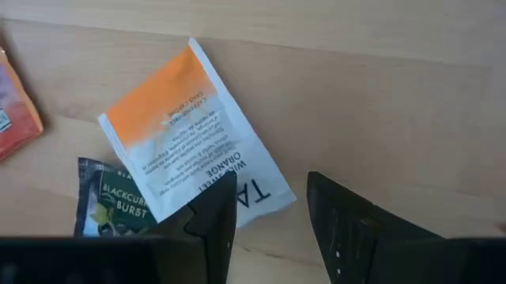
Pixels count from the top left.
If a bug swapped left and right in a detector, which object would it wrongly call the left one, the black sachet at (115, 207) or the orange-red sachet at (16, 102)?
the black sachet
If this photo were mirrored horizontally, which would appear on the left, the orange-red sachet at (16, 102) or the black sachet at (115, 207)?
the black sachet
In a top-to-bottom list of what's in the photo, would the black sachet at (115, 207) be placed ahead of the orange-red sachet at (16, 102)?
no
